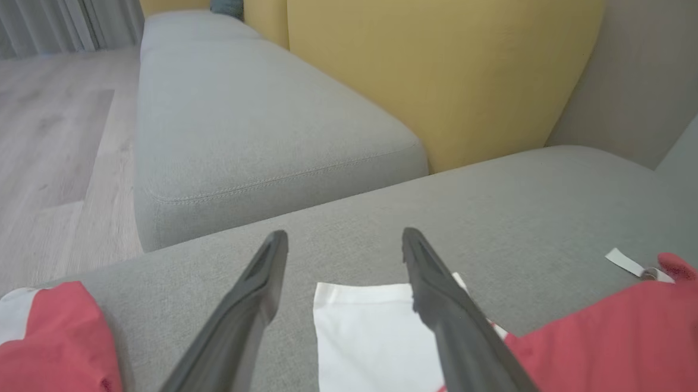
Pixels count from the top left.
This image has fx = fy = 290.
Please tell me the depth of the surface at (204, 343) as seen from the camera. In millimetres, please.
60 mm

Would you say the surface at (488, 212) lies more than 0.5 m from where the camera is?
nope

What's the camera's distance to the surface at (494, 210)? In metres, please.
0.368 m

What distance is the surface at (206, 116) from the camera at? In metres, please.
0.582 m

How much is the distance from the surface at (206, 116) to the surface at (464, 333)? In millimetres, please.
633 mm

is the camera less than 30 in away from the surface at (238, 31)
nope

